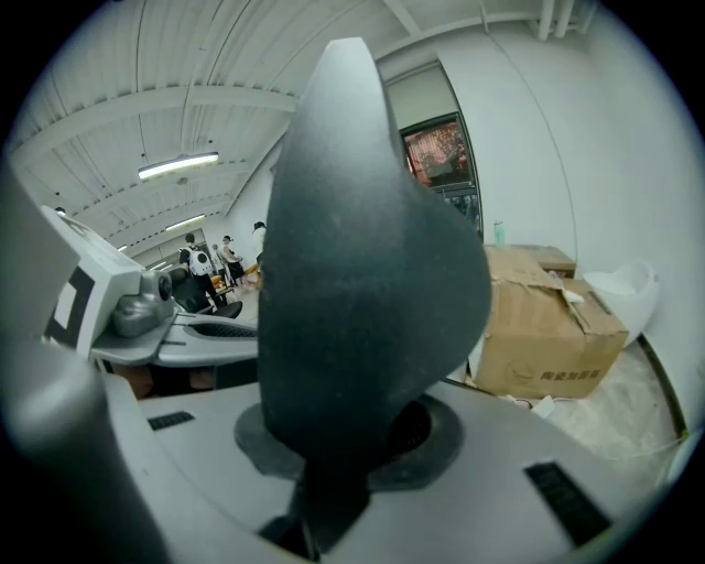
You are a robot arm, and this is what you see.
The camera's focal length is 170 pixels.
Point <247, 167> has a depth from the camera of 2734 millimetres.
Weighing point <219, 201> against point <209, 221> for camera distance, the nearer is point <219, 201>.
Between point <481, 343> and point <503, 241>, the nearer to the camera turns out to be point <481, 343>.
